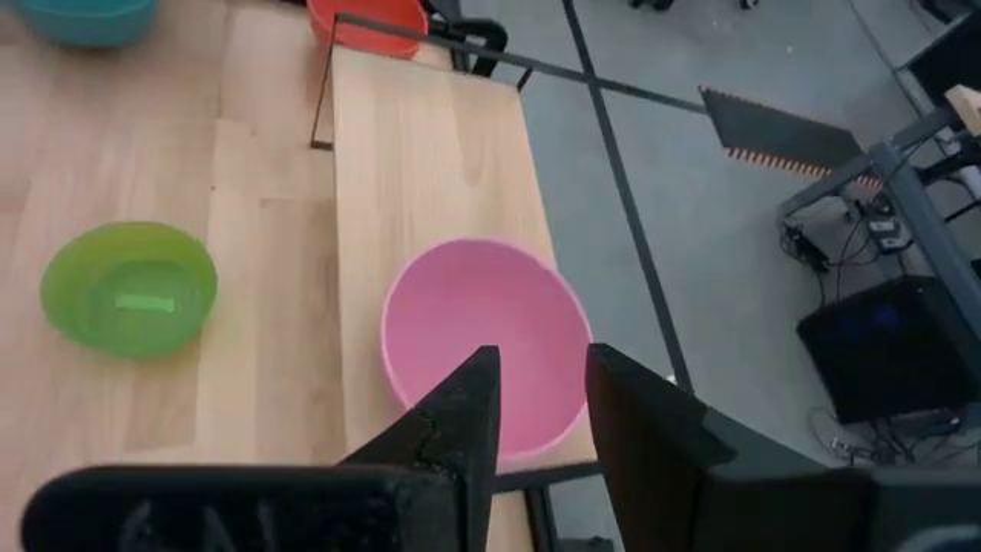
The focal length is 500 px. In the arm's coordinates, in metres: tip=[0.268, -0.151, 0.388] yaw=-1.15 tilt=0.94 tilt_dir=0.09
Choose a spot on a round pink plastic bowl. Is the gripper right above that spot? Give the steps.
Round pink plastic bowl: at (475, 296)
Where the gripper would land: (314, 508)
Gap right in the picture ≈ 0.073 m
Gap up in the picture ≈ 0.135 m
Picture right, in the arm's axes = (cos(yaw), sin(yaw)) = (cos(-1.15), sin(-1.15)) = (0.408, -0.913)
Picture up, in the arm's axes = (-sin(yaw), cos(yaw)) = (0.913, 0.408)
Move = gap right * picture right + gap up * picture up = 0.073 * (0.408, -0.913) + 0.135 * (0.913, 0.408) = (0.153, -0.012) m
New position = tip + move = (0.268, -0.151) + (0.153, -0.012) = (0.421, -0.163) m
Distance to move = sqrt(0.153^2 + (-0.012)^2) = 0.153 m
Lined up (within 0.02 m)? 0.153 >= 0.02, so no
